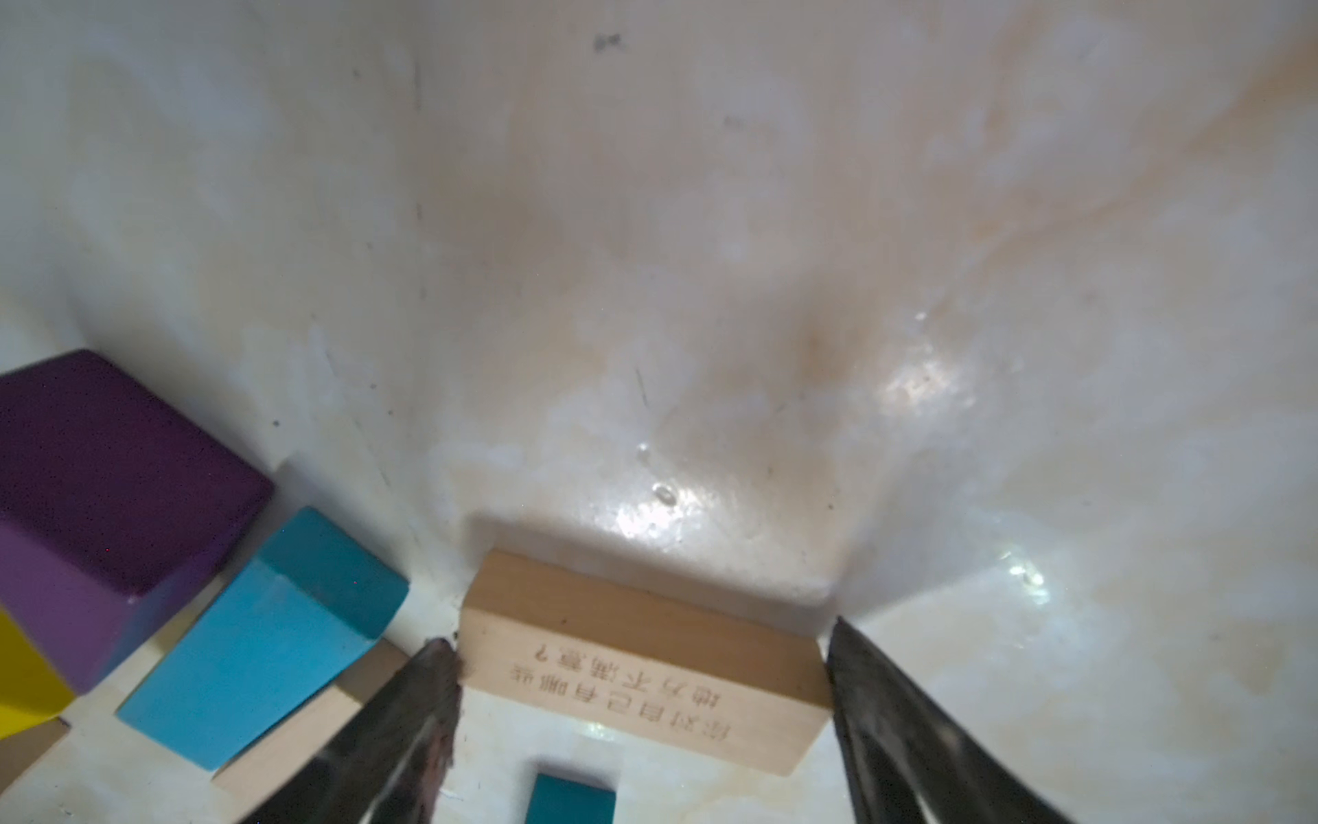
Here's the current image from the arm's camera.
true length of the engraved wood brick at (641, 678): 74 millimetres.
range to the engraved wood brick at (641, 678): 90 millimetres.
